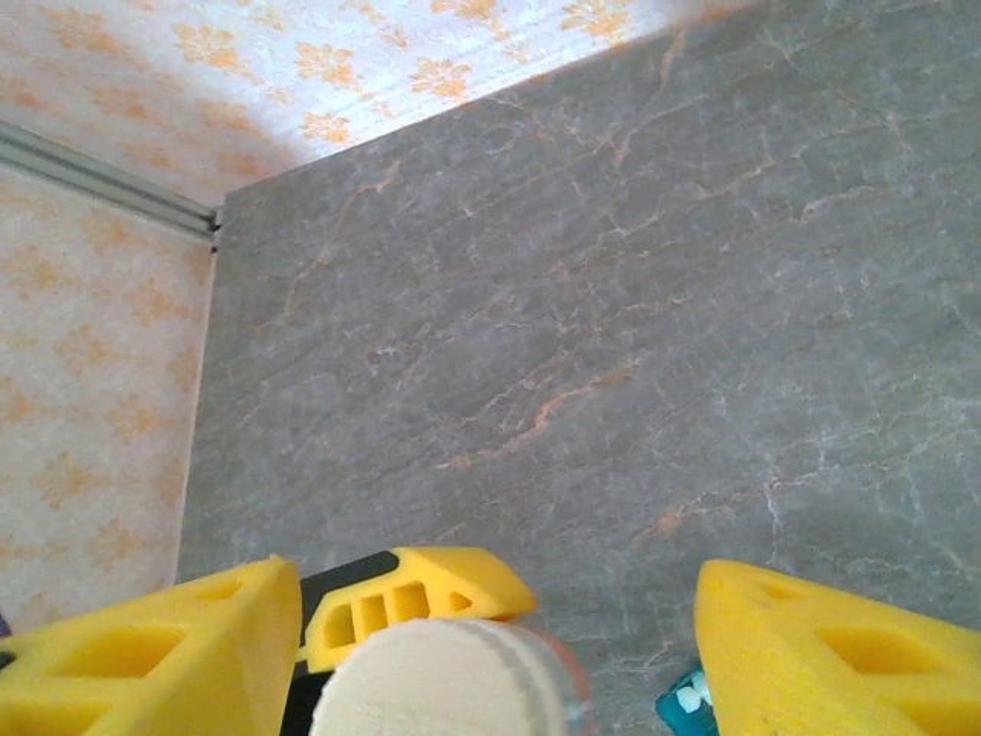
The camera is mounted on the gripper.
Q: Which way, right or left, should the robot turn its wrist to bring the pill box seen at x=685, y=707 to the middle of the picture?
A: right
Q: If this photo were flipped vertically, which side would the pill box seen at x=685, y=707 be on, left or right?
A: right
